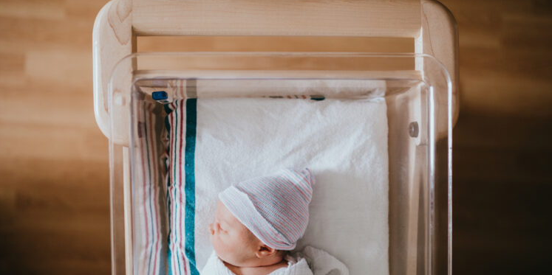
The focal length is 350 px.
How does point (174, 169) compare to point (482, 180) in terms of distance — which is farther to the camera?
point (482, 180)

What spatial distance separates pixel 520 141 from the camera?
1.13 m

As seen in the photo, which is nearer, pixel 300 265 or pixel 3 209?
pixel 300 265

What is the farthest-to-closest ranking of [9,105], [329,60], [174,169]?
[9,105] > [174,169] > [329,60]

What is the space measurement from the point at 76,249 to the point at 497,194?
1340 mm

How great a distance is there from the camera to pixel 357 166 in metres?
0.76

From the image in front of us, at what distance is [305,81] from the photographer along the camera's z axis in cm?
64

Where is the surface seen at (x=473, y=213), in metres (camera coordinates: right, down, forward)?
(0.63, 0.24, 1.13)

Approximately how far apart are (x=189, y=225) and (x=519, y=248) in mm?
1063

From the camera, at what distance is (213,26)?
64cm

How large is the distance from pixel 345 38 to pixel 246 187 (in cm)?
65

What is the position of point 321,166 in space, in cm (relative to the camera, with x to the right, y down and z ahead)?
(10, 6, 76)

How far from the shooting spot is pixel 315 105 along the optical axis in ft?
2.47

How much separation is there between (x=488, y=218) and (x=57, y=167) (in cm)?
136

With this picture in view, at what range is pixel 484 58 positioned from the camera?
1.12 metres

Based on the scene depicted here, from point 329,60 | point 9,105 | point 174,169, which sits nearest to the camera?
point 329,60

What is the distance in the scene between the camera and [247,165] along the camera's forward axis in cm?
76

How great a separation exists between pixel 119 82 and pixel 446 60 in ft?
1.93

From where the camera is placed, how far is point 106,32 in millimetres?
630

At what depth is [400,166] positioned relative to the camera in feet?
2.35

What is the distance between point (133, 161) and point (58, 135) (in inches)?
24.4

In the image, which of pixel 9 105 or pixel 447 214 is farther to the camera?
pixel 9 105

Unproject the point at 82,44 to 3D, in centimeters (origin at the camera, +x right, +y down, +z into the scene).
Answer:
(-59, -28, 107)
